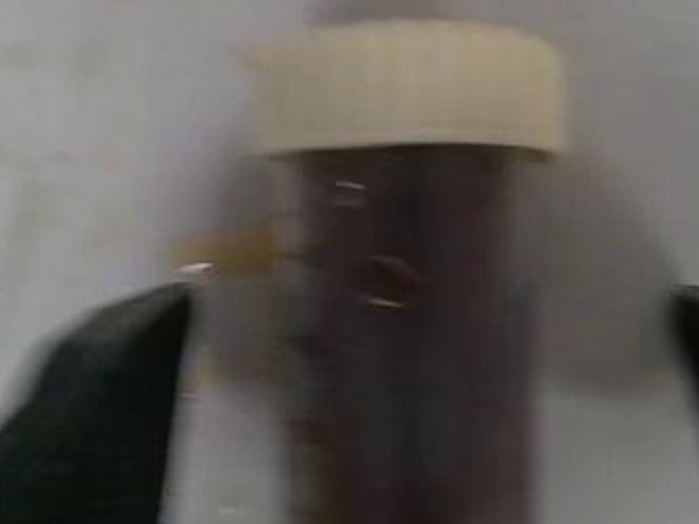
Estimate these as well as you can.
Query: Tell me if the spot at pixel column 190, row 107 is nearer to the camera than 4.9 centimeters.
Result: Nope.
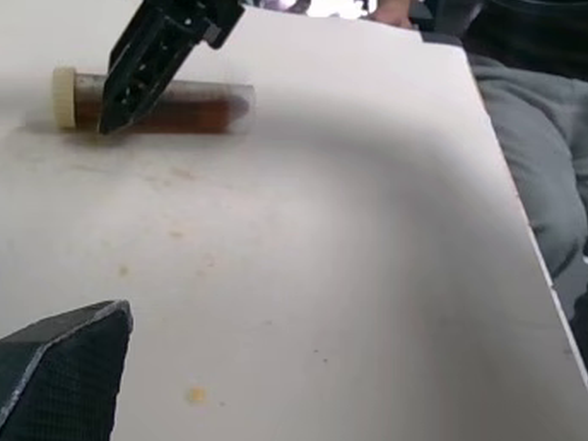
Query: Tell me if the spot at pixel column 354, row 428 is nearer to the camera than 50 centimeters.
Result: Yep.
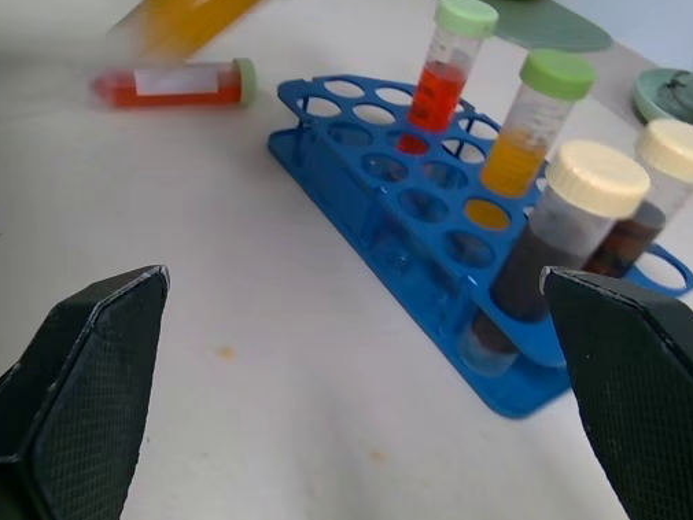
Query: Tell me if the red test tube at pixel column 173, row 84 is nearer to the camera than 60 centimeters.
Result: Yep.
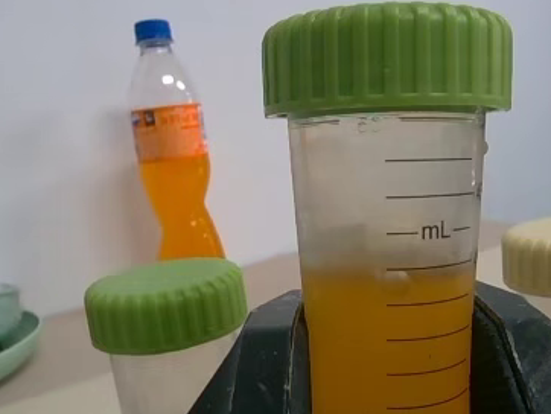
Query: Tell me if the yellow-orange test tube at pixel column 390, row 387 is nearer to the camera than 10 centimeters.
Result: Yep.
